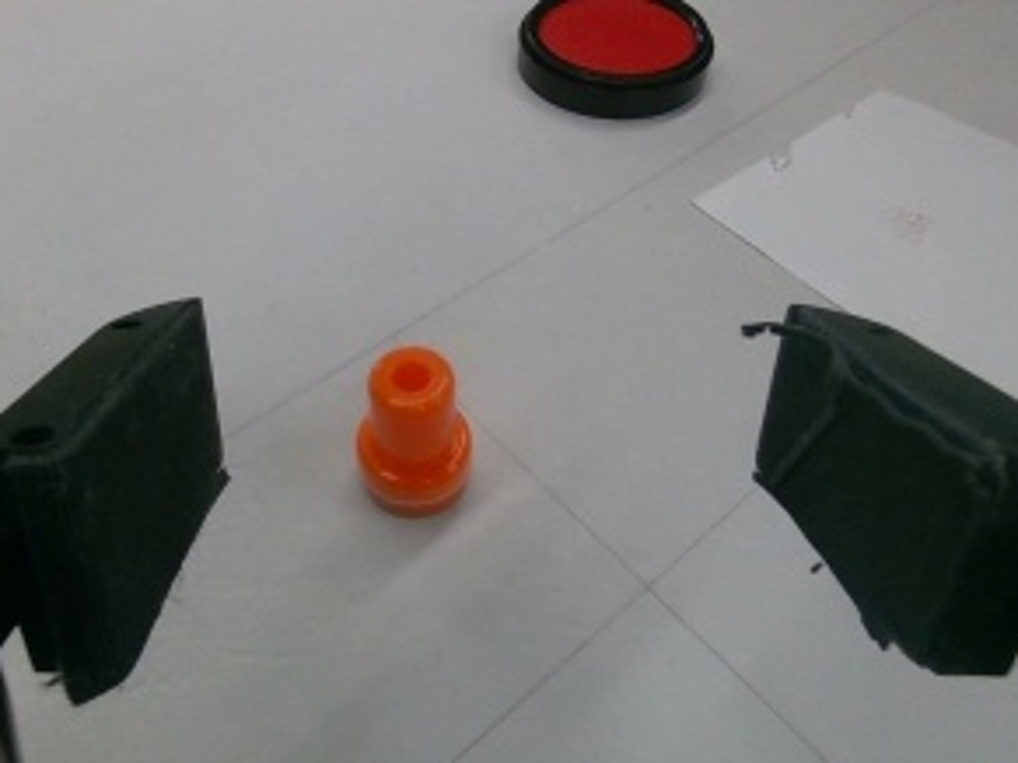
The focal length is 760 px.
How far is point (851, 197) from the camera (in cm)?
23.6
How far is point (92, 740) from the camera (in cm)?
14.3
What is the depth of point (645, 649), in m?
0.155
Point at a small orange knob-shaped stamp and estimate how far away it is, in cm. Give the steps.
Position in the image: (411, 428)
Endpoints: (358, 432), (470, 432)
Span in the image = 470 - 358 = 112 px
True span: about 2.5 cm
Depth = focal length * true span / span in the image = 760 * 2.5 / 112 = 17.0 cm
